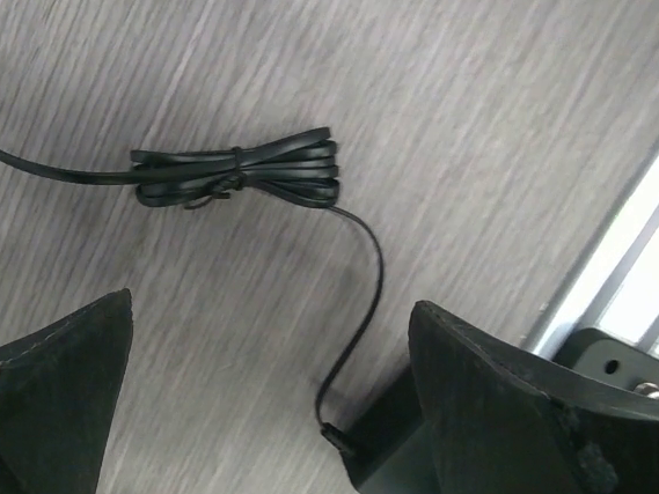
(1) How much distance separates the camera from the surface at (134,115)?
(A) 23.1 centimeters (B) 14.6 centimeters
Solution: B
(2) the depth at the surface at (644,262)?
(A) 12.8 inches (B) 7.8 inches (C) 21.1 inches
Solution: B
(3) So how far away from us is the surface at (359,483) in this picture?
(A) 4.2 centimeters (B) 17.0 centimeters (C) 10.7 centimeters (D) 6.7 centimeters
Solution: B
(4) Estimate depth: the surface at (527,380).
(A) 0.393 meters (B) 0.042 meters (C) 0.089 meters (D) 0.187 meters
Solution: C
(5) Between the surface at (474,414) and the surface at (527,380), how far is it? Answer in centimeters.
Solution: 1.9 centimeters
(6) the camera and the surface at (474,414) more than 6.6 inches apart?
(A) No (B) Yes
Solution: A
